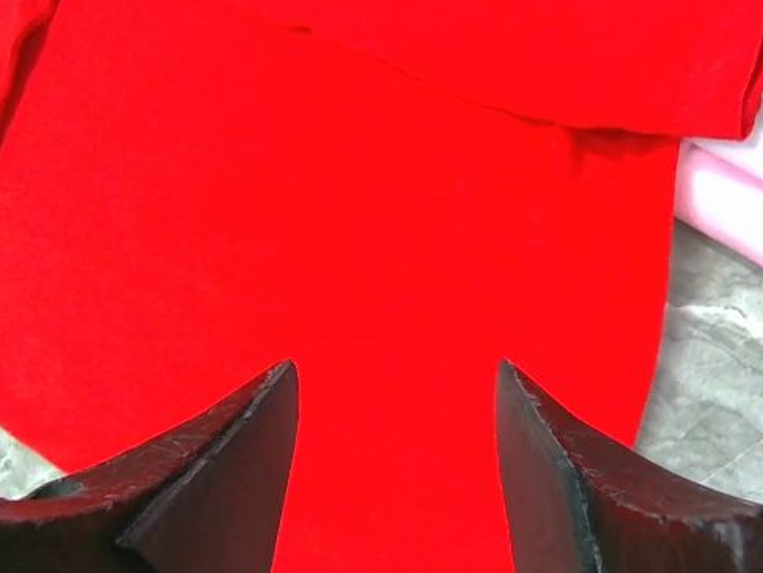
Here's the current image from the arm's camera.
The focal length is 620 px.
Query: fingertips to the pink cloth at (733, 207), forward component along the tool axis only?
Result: 0.07 metres.
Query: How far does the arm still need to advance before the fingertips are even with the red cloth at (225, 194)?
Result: 0.15 metres.
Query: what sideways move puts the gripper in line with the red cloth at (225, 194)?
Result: Left 0.09 metres.
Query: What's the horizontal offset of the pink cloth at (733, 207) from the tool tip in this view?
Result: Right 0.11 metres.
